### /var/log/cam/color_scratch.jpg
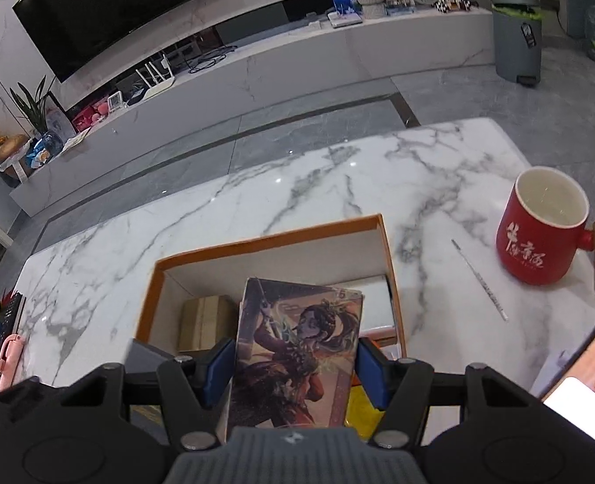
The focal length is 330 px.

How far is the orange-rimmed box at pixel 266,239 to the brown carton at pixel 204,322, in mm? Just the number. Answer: 105
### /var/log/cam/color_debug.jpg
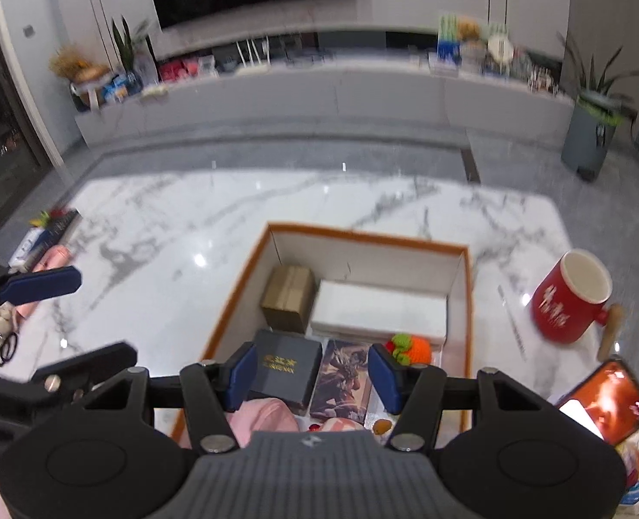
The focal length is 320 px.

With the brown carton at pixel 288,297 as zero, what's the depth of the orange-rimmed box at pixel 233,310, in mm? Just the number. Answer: -54
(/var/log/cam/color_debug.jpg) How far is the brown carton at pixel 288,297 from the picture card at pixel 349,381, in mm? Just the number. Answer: 110
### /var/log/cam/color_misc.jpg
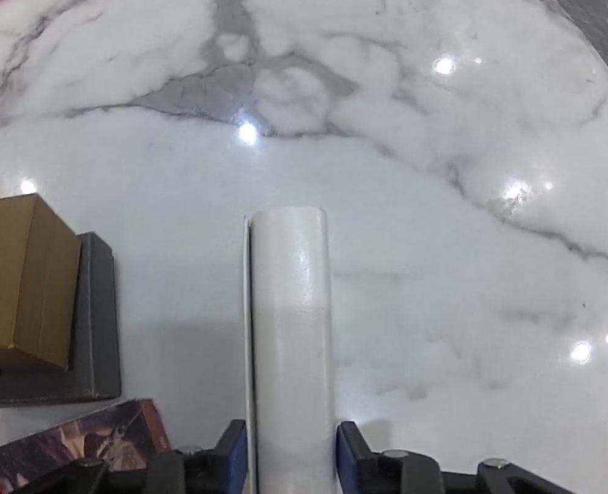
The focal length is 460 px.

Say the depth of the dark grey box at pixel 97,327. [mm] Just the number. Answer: 179
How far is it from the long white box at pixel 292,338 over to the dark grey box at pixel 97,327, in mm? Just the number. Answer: 95
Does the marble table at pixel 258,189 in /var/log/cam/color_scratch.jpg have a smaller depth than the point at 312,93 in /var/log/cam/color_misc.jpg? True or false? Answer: false
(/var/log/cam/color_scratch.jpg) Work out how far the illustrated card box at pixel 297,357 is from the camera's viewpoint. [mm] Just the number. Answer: 123
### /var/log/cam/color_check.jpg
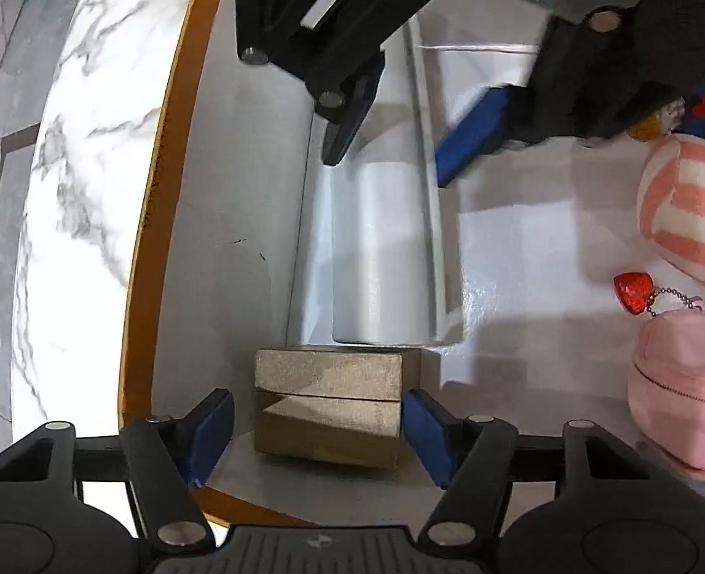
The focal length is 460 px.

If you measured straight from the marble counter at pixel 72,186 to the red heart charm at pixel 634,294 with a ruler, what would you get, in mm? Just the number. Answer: 364
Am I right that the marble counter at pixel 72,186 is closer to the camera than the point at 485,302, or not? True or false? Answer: false
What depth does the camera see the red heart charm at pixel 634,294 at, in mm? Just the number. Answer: 174
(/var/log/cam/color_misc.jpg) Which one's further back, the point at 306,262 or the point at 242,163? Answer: point at 242,163
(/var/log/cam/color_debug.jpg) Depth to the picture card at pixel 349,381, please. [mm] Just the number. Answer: 311
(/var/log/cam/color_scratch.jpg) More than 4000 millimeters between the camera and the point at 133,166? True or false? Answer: false
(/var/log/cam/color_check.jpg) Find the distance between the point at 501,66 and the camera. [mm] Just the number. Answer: 203
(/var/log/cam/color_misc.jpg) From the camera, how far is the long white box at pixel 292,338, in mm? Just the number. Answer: 135
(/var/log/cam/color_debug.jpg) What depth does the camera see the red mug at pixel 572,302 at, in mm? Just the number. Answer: 280
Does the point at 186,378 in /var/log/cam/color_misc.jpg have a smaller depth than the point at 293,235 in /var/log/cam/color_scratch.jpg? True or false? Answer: true
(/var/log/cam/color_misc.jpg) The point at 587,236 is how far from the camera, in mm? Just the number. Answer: 229
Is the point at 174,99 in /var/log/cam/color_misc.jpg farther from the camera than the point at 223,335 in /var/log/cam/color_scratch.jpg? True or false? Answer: false
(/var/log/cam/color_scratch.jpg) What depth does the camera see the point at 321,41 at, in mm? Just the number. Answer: 1336
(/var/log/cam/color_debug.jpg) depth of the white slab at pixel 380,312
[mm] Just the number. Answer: 355
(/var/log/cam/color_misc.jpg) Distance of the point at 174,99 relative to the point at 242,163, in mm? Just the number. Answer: 62
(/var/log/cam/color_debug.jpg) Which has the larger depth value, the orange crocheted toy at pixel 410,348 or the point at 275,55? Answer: point at 275,55
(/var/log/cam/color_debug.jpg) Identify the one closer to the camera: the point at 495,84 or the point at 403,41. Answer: point at 495,84
